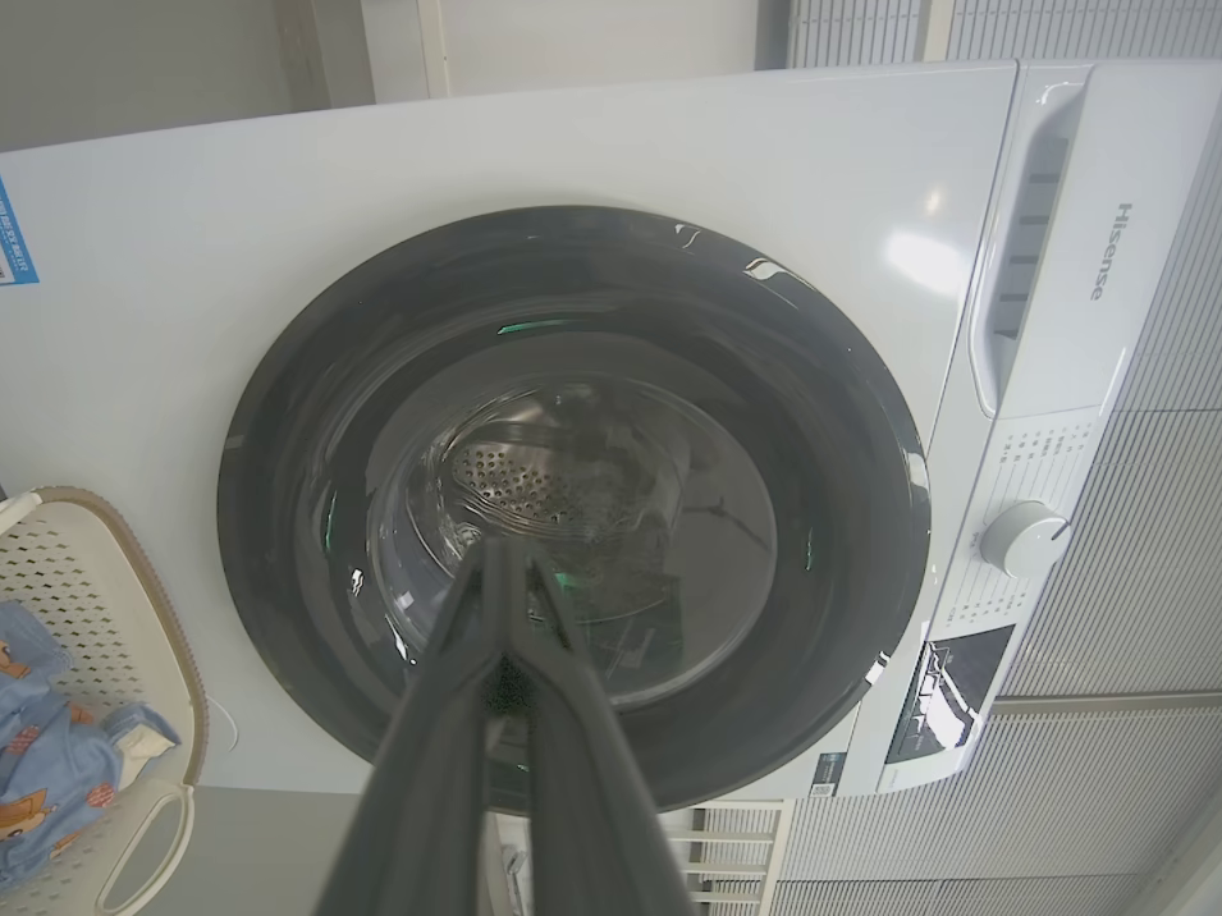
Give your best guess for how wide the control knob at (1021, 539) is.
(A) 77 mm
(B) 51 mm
(B) 51 mm

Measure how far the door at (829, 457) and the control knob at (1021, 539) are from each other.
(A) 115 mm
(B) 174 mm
(B) 174 mm

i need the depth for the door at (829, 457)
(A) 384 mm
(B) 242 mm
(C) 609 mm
(A) 384 mm

